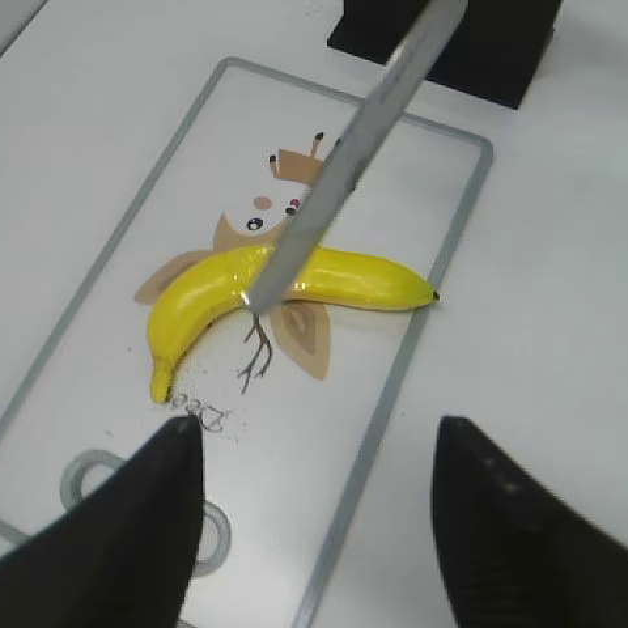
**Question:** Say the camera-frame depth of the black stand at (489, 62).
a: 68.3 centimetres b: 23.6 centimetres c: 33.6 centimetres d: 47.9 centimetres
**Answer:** d

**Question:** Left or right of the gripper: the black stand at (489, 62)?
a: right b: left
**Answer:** a

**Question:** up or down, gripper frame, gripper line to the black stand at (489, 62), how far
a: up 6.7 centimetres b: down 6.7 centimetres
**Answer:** a

